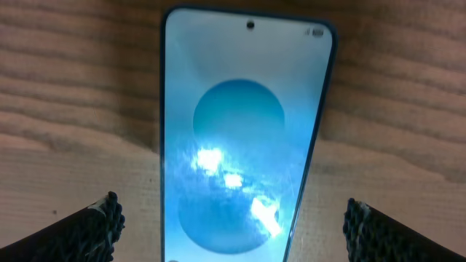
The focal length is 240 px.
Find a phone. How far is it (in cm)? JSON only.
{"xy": [246, 61], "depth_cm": 10.3}
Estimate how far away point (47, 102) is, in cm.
11.8
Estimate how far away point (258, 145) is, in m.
0.117
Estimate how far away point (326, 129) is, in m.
0.123
